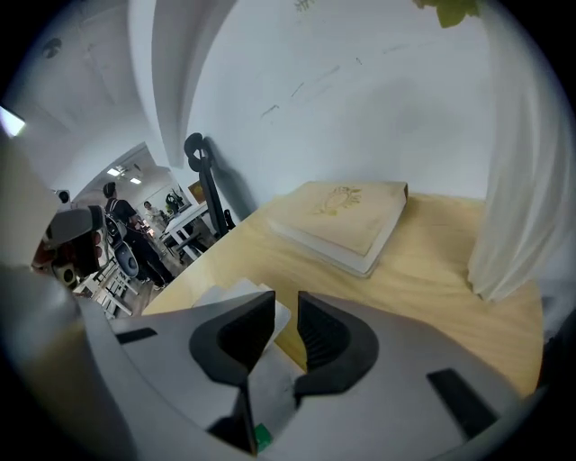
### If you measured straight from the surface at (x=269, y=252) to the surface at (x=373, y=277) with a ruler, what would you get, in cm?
The distance is about 17.6 centimeters.

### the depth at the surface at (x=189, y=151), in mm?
About 528 millimeters from the camera.

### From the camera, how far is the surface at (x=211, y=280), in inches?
Looks like 9.9 inches.

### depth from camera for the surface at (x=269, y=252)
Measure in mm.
250 millimeters or so.

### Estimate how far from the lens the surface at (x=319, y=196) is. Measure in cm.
Depth: 23.4 centimeters.

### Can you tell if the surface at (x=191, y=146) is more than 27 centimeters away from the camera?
yes

